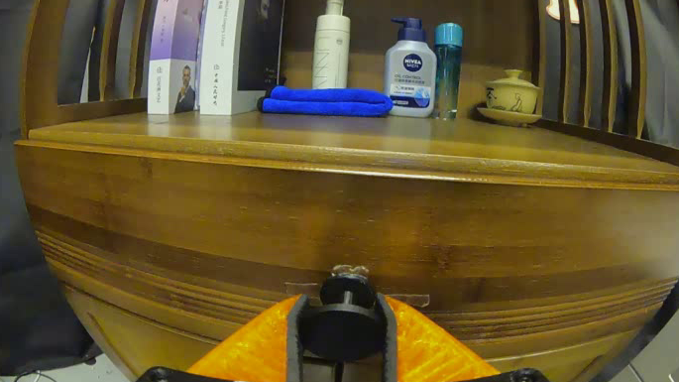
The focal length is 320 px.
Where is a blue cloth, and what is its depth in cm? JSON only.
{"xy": [340, 102], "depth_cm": 32.5}
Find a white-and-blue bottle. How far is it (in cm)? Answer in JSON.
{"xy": [410, 58], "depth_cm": 35.3}
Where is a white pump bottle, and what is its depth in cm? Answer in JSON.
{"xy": [331, 43], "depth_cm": 36.3}
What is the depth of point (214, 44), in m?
0.270
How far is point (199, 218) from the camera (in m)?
0.155
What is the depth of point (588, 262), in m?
0.146
